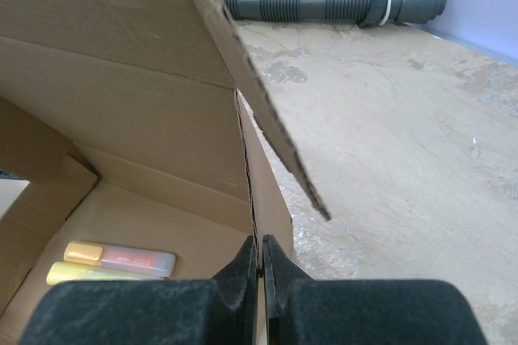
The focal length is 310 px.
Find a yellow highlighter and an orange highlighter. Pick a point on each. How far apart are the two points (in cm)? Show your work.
Yellow highlighter: at (65, 271), depth ≈ 30.2 cm
Orange highlighter: at (142, 261), depth ≈ 30.2 cm
Difference in the image plane ≈ 7.6 cm
Depth difference = 30.2 − 30.2 = 0.0 cm
Total distance = √(difference in the image plane² + depth difference²) = √(7.6² + 0.0²) = 7.6 cm
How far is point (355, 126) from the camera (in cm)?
38.1
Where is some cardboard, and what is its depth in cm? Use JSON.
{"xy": [108, 75], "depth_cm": 14.3}
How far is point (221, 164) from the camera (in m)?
0.191
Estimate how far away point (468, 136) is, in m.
0.357
